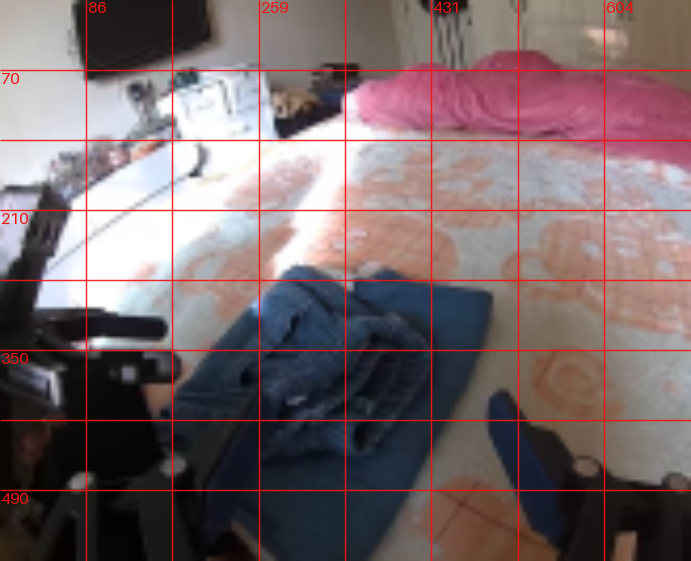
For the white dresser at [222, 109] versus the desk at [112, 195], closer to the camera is the desk.
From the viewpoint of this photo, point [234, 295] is 380 millimeters away.
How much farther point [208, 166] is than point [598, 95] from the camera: 1011 millimeters.
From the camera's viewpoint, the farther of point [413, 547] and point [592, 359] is point [592, 359].
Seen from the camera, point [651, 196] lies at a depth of 368 millimeters.
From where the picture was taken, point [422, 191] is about 504 millimeters away.
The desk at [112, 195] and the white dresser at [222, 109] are 694 millimeters apart.
